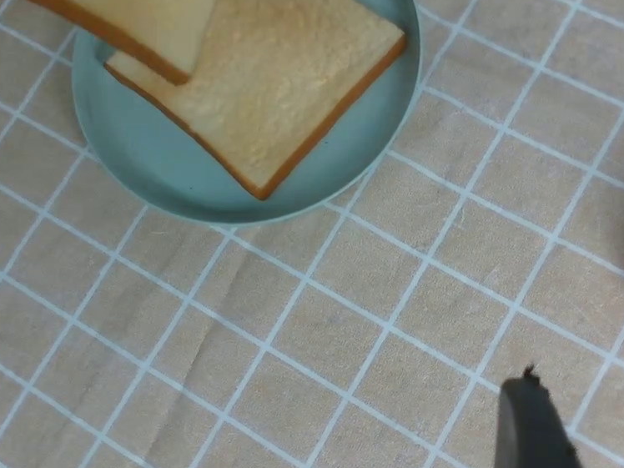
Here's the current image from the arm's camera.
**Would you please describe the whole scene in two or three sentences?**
A blue-green plate with sliced white bread sits near the top left, on a beige surface patterned with a grid of pale lines. A dark, blurry object, which may be part of a gripper, pokes in at the lower right. Another dark shape is just visible at the right edge.

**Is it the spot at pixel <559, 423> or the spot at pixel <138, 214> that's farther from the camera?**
spot at pixel <138, 214>

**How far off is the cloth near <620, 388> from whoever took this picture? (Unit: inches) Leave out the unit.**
13.9

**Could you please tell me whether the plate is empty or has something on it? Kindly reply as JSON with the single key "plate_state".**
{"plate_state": "has something on it"}

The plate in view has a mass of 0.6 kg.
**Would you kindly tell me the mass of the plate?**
The plate has a mass of 0.6 kg.

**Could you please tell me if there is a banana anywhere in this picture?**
No, there isn't.

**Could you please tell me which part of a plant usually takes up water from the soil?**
The roots.

